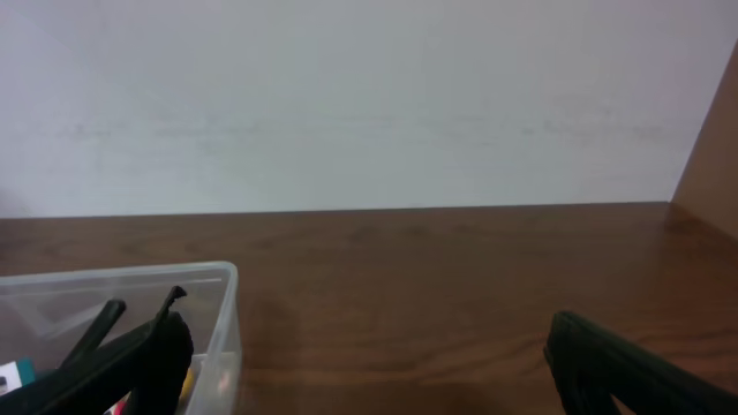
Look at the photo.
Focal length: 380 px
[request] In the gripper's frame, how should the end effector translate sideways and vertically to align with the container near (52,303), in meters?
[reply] 0.27 m to the left, 0.14 m down
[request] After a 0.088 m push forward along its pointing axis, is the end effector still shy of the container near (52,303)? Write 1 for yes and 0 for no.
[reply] 1
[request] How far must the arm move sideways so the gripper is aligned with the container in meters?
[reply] 0.27 m to the left
